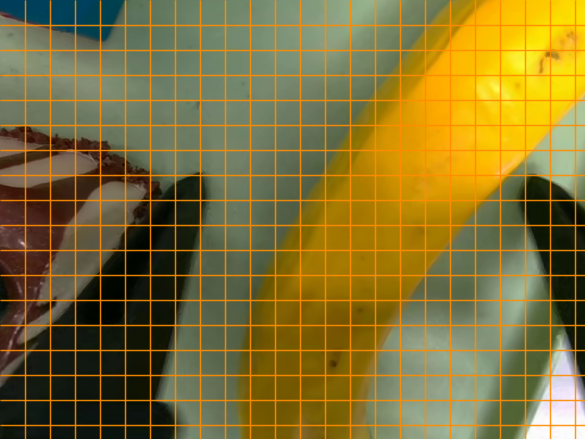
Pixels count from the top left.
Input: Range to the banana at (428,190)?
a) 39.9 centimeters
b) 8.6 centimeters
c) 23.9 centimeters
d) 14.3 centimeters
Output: b)
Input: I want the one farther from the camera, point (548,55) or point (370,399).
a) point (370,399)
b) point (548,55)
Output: a)
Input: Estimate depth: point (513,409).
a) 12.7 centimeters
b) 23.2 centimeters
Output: a)
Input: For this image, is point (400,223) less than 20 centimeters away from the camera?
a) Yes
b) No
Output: a)
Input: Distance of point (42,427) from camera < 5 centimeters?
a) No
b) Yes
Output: a)
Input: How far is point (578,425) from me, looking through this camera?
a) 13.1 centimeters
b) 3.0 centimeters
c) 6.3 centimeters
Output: a)
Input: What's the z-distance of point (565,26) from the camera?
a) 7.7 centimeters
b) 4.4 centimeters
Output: a)
